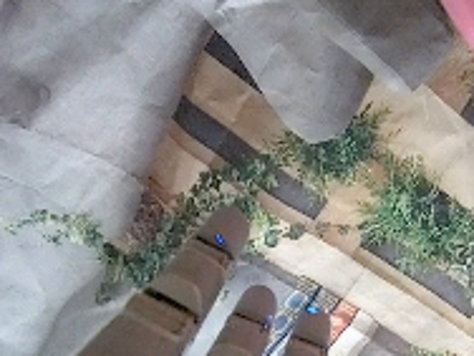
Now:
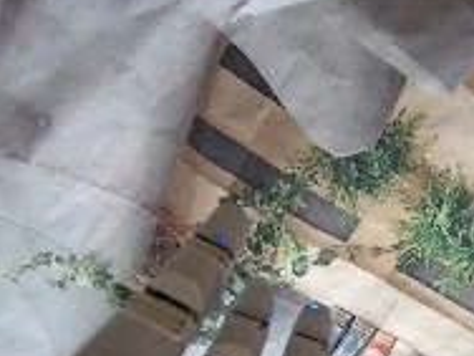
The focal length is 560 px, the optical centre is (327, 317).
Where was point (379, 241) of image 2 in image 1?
[345, 220]
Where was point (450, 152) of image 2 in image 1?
[411, 145]
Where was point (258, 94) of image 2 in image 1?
[239, 80]
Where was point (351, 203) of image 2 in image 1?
[320, 184]
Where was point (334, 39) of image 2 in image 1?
[309, 34]
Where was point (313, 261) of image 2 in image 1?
[284, 234]
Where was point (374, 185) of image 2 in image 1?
[341, 170]
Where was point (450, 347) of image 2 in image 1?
[407, 319]
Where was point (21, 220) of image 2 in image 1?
[21, 180]
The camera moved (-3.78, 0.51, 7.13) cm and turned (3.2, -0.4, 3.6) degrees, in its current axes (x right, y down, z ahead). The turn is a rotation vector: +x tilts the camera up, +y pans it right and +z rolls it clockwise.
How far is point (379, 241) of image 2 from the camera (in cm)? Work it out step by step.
Match in image 1: (345, 220)
Lens distortion: small, but non-square pixels can throw off triangulation
Depth ≈ 62.9 cm
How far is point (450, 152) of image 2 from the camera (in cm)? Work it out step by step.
Match in image 1: (411, 145)
Lens distortion: small, but non-square pixels can throw off triangulation
Depth ≈ 59.2 cm
